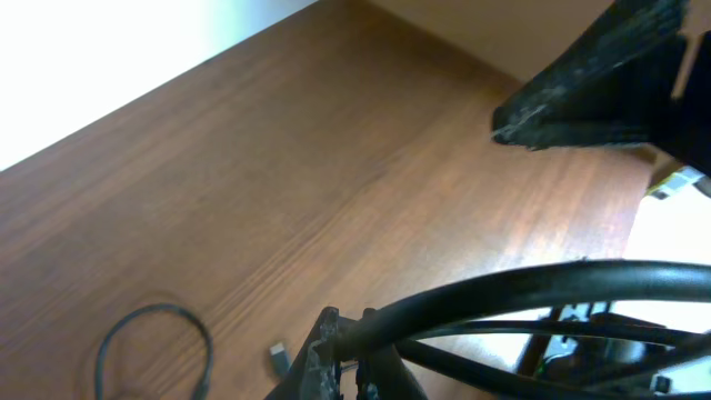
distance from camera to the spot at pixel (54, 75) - 50.5cm
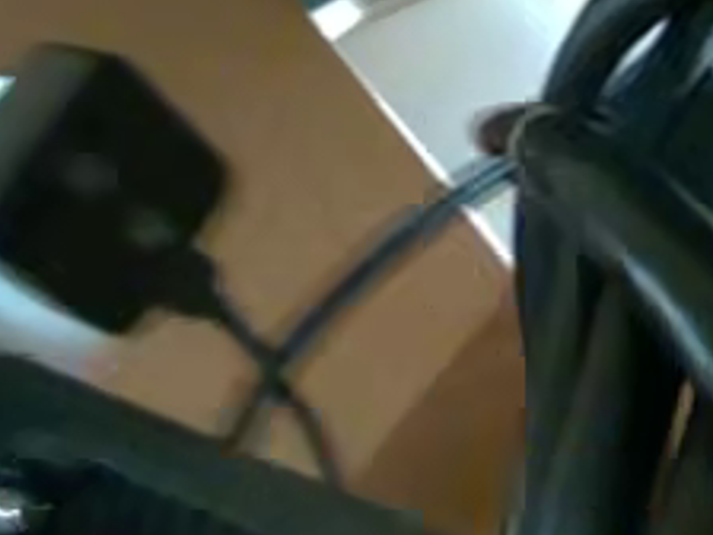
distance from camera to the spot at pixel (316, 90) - 111.1cm
